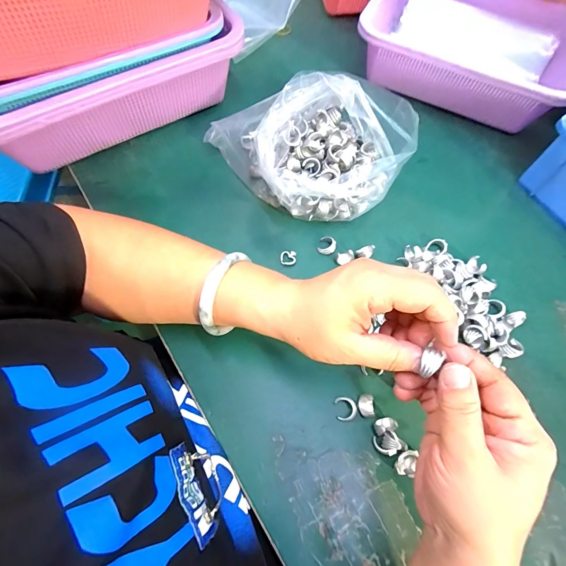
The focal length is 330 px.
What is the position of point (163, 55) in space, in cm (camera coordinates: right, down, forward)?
(-11.9, -22.7, 33.1)

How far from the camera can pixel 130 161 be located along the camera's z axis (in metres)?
0.392

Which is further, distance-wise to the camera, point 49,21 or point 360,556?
point 49,21

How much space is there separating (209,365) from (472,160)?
0.406 m

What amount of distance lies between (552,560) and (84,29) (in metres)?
0.580

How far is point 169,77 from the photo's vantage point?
337 mm

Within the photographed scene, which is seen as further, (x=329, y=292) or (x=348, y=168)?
(x=348, y=168)

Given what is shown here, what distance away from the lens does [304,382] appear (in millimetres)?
301

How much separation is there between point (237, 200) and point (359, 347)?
0.779ft

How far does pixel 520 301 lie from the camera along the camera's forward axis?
13.43 inches

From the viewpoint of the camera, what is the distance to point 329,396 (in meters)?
0.293

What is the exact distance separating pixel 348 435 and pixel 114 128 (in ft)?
1.282

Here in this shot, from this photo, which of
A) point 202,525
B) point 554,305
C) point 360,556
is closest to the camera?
point 202,525

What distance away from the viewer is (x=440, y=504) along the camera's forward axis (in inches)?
7.26

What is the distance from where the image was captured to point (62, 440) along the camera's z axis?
0.480 feet

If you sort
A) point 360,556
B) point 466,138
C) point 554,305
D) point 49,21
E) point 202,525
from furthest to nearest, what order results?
point 466,138
point 554,305
point 49,21
point 360,556
point 202,525

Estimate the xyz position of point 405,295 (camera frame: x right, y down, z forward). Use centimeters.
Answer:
(7.0, 0.7, 19.1)

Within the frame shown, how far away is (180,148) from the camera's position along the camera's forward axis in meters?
0.407

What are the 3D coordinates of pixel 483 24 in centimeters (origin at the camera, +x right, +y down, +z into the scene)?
(28.8, -37.2, 47.8)

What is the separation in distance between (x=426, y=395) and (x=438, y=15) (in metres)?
0.546

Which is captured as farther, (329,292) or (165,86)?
(165,86)

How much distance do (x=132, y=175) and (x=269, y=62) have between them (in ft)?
0.901

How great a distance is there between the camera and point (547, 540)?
0.254m
